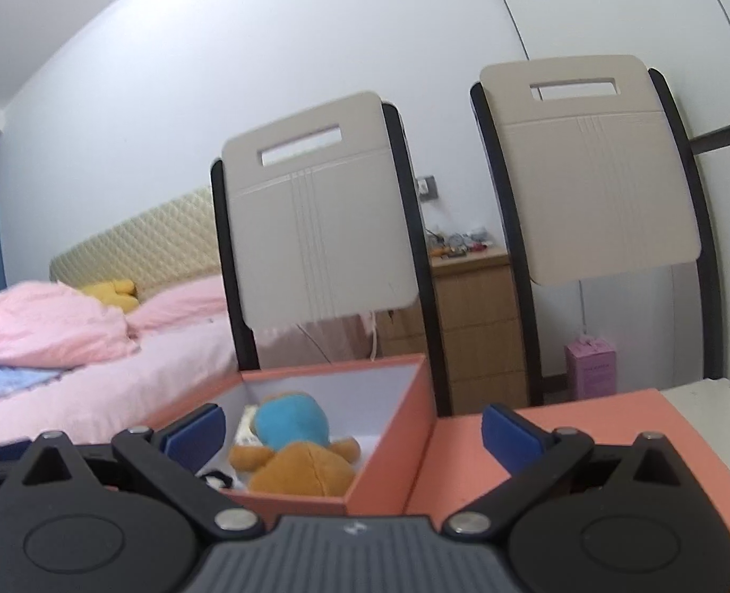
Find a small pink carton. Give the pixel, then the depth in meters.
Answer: (591,368), 1.02 m
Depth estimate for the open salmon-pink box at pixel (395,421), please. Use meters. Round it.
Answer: Estimated at 0.33 m.
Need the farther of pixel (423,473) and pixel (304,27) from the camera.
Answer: Looks like pixel (304,27).
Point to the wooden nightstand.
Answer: (469,320)
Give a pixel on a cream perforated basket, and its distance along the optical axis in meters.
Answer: No cream perforated basket in view, so I can't say.
